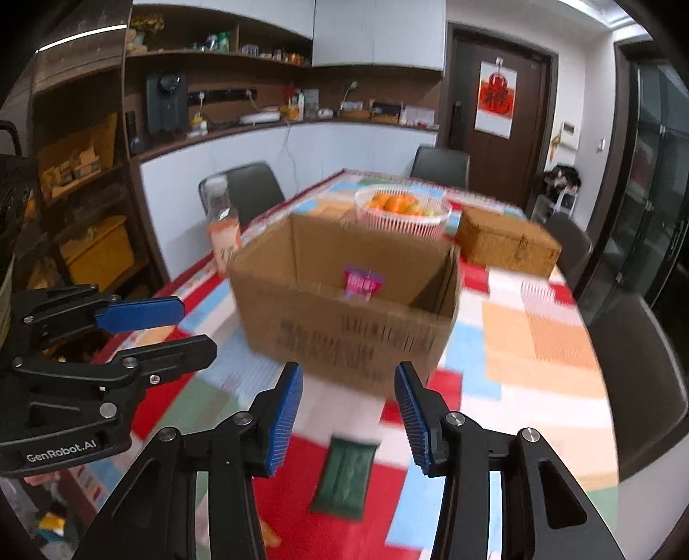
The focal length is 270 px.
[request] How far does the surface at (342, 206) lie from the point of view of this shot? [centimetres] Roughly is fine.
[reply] About 80 centimetres.
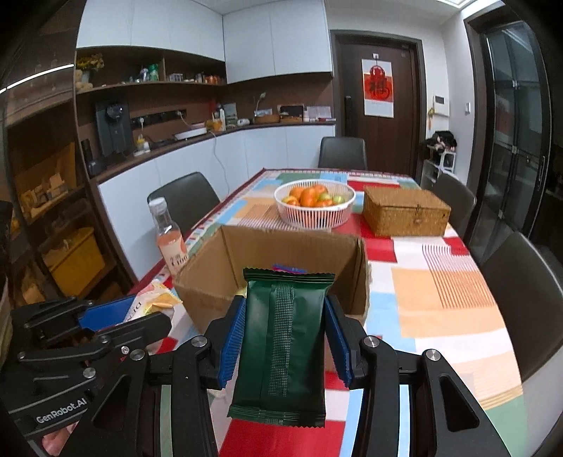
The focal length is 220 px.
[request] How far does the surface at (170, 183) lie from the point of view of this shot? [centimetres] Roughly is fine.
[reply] About 89 centimetres.
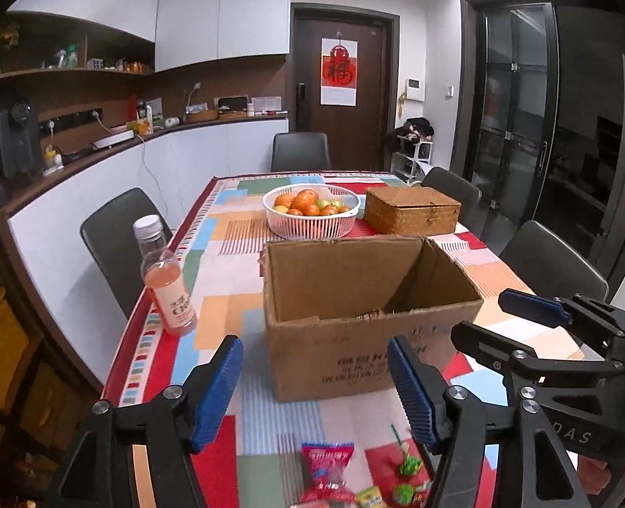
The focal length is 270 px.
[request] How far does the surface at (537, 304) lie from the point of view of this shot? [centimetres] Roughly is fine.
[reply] About 14 centimetres.
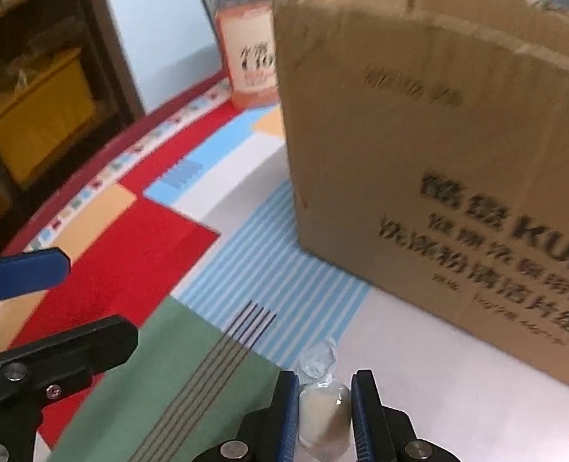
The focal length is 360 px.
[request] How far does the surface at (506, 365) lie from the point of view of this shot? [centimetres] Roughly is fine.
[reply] About 16 centimetres.
